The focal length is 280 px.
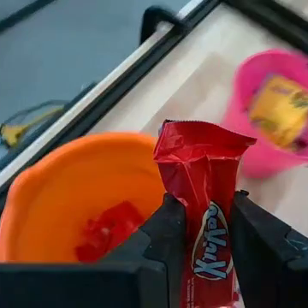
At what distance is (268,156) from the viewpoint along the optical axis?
29.8 centimetres

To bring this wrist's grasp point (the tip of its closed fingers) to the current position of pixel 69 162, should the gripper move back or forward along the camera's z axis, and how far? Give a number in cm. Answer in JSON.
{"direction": "forward", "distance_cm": 12.9}

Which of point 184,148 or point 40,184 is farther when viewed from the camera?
point 40,184

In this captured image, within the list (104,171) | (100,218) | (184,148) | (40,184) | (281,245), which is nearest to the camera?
(281,245)

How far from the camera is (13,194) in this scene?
0.21 m

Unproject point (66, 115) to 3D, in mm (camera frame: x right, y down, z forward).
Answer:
(-115, -50, 382)

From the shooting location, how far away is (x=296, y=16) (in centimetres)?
51.1

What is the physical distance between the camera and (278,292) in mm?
60

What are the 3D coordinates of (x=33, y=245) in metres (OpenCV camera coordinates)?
(-0.095, 0.073, 0.229)

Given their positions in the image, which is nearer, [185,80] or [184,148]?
[184,148]

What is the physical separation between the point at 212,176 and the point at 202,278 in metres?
0.04

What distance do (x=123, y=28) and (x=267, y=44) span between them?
1.27 metres

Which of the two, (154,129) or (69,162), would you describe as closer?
(69,162)

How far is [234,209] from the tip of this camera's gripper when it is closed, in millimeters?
18

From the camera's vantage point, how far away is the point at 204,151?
94 mm

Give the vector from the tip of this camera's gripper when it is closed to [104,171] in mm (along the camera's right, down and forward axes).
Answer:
(-68, -3, 161)

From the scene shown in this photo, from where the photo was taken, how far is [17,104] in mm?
1345

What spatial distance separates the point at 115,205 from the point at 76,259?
0.226 feet

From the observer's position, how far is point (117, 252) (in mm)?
64

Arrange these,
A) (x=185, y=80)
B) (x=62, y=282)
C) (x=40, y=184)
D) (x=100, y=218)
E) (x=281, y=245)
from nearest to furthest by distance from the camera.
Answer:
(x=62, y=282) → (x=281, y=245) → (x=40, y=184) → (x=100, y=218) → (x=185, y=80)

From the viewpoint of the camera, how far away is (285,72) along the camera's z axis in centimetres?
35.1

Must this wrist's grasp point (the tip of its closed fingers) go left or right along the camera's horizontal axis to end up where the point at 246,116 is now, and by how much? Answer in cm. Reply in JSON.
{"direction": "right", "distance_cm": 7.5}

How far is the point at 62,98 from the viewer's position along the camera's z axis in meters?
1.38

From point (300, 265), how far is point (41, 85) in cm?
150.2

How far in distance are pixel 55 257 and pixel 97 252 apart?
0.151 ft

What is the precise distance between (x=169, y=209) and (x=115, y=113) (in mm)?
327

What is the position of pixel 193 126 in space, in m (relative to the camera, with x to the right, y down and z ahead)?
(0.014, -0.009, 0.097)
